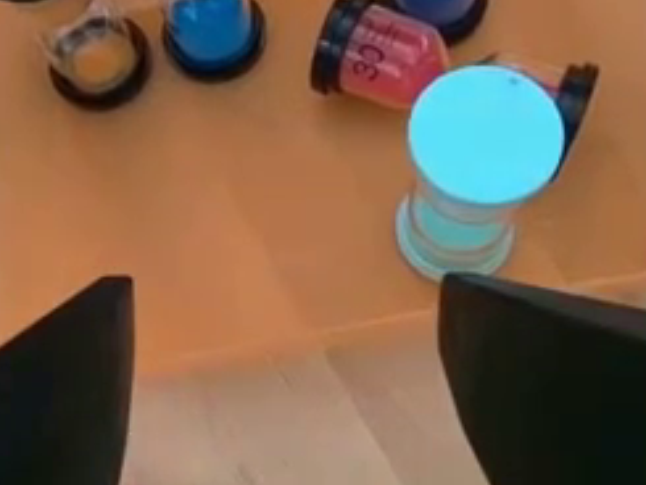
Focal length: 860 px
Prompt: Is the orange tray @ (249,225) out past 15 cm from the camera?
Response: Yes

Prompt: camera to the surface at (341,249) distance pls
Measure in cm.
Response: About 34.8 cm from the camera.

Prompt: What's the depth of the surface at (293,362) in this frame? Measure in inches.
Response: The surface at (293,362) sits about 13.3 in away.

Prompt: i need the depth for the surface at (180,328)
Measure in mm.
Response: Around 342 mm.

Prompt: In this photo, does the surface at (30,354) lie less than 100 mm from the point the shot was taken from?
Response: Yes

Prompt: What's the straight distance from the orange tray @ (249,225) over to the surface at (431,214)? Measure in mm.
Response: Around 85 mm, point to point.

